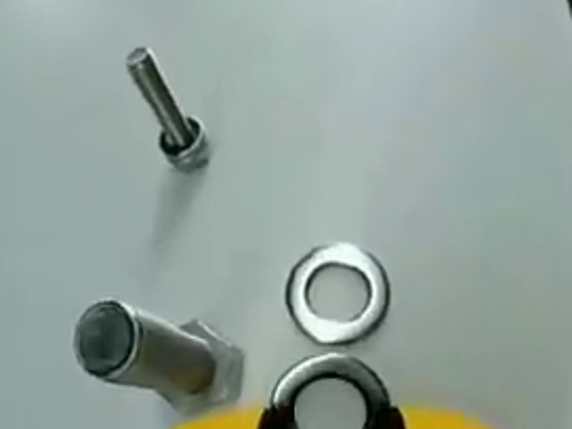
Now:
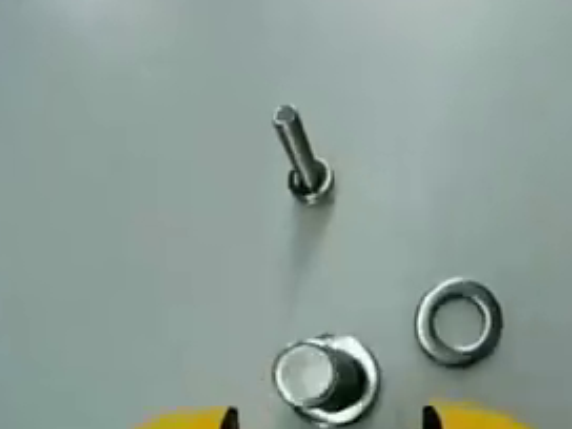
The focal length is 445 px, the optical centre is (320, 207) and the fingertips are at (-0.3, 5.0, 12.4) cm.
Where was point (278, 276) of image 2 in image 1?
[145, 243]
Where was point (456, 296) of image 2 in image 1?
[336, 265]
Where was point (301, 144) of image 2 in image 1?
[160, 92]
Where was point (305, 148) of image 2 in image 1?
[168, 99]
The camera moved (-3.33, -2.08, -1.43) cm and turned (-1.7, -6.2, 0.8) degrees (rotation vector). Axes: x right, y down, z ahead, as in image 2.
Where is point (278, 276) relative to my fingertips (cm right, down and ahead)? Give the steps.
Same point in image 1: (145, 243)
Lens distortion: too large to triangulate
Depth by eye ≈ 19.6 cm
Right of the camera = (x - centre x) * depth / focal length = (278 - 320) * 19.6 / 445 = -1.8 cm
Down from the camera = (y - centre y) * depth / focal length = (276 - 207) * 19.6 / 445 = 3.0 cm
Offset = (right, down, depth) - fingertips = (-1.8, 3.0, 19.6) - (-0.3, 5.0, 12.4) = (-1.5, -2.0, 7.2) cm
Between the fingers? no
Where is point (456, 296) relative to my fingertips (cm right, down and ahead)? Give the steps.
Same point in image 1: (336, 265)
Lens distortion: too large to triangulate
Depth by eye ≈ 17.8 cm
Right of the camera ≈ 5.7 cm
Down from the camera ≈ 3.7 cm
Offset = (right, down, depth) - fingertips = (5.7, 3.7, 17.8) - (-0.3, 5.0, 12.4) = (6.0, -1.3, 5.4) cm
Between the fingers? no
